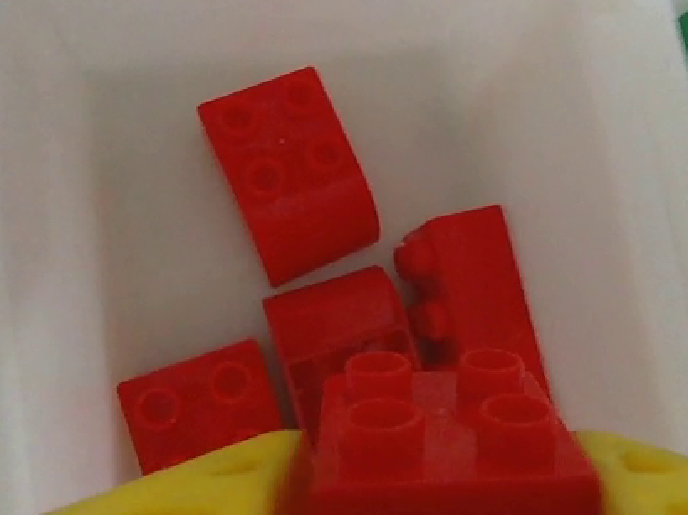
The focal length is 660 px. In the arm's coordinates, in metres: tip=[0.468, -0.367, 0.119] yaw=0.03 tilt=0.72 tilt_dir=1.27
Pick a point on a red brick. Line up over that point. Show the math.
Red brick: pixel (458, 462)
Spot straight below the gripper: (437, 467)
Gap right in the image ≈ -0.004 m
Gap up in the image ≈ 0.004 m
Image right, in the arm's axes = (cos(yaw), sin(yaw)) = (cos(0.03), sin(0.03)) = (1.000, 0.030)
Image up, in the arm's axes = (-sin(yaw), cos(yaw)) = (-0.030, 1.000)
Move = gap right * image right + gap up * image up = -0.004 * (1.000, 0.030) + 0.004 * (-0.030, 1.000) = (-0.004, 0.004) m
Goal = tip + move = (0.468, -0.367) + (-0.004, 0.004) = (0.464, -0.363) m
Length of the move = sqrt((-0.004)^2 + 0.004^2) = 0.006 m
Lined up before the move (within 0.02 m)? 0.006 < 0.02, so yes
